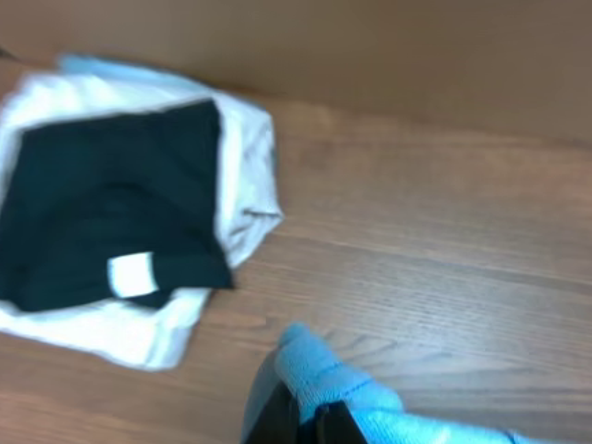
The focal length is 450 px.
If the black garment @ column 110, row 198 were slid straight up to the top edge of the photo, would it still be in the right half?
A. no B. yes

A.

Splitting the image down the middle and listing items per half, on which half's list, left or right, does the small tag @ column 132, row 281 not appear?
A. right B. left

A.

